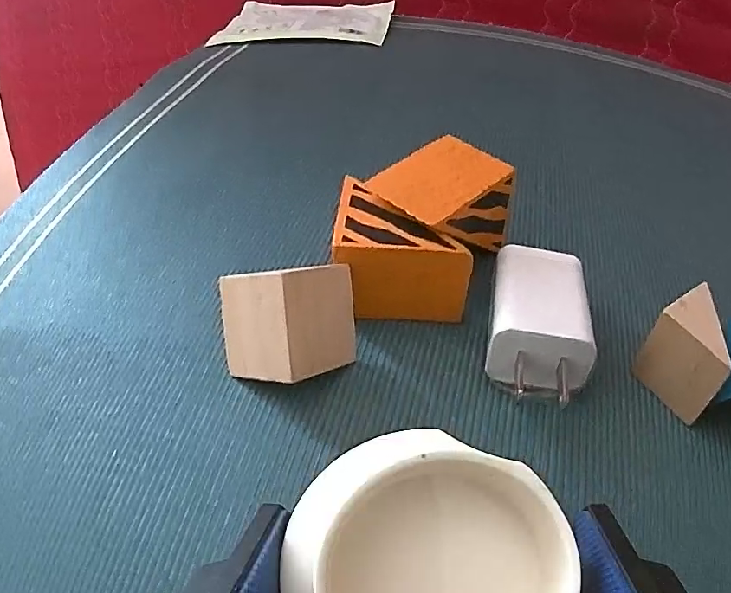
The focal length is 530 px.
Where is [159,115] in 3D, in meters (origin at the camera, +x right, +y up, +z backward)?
(-0.130, 0.115, -0.305)

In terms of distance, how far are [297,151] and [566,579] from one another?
230 millimetres

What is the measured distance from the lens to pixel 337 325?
0.156 meters

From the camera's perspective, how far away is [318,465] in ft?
0.451

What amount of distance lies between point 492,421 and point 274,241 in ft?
0.364

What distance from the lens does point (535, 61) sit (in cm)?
38.1

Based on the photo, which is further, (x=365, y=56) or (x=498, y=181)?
(x=365, y=56)

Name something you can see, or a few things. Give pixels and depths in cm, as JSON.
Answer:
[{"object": "plain wooden cube", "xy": [287, 324], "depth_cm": 14.2}, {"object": "green table", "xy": [610, 129], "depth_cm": 29.7}, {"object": "white charger plug", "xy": [540, 319], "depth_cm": 14.4}, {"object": "cream bowl", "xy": [441, 570], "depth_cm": 9.0}, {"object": "wooden prism", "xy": [683, 354], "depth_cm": 13.6}, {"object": "paper sheet", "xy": [307, 22], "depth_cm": 41.5}]

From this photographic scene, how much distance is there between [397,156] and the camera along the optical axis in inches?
10.13

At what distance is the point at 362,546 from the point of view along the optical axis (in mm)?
91

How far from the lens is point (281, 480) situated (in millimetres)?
134

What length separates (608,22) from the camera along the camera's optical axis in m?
0.429

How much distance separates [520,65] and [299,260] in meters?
0.275

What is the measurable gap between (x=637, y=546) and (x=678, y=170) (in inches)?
9.21

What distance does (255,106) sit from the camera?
0.306m

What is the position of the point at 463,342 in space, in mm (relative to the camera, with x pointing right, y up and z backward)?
(31, -15, -169)

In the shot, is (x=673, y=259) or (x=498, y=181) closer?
(x=498, y=181)

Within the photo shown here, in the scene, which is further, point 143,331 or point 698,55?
point 698,55
